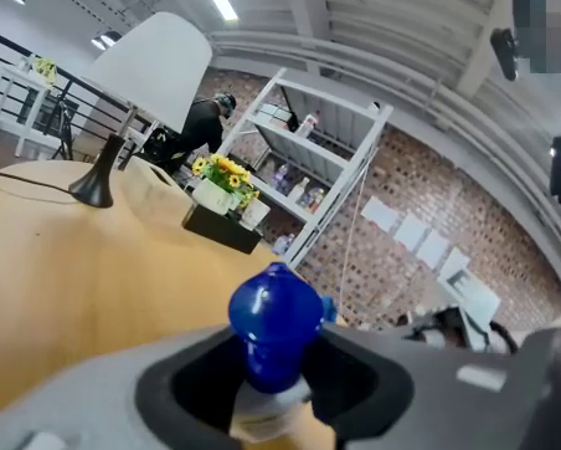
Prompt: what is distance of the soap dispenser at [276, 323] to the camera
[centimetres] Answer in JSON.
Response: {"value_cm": 7.1}

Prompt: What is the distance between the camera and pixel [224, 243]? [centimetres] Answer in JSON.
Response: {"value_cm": 55.1}

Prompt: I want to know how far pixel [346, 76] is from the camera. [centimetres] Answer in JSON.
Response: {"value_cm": 181.7}

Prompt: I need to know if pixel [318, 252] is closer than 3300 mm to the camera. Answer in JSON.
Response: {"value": true}

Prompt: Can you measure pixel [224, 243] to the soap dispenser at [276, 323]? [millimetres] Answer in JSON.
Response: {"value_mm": 509}

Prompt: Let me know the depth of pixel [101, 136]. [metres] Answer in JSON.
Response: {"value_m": 1.976}

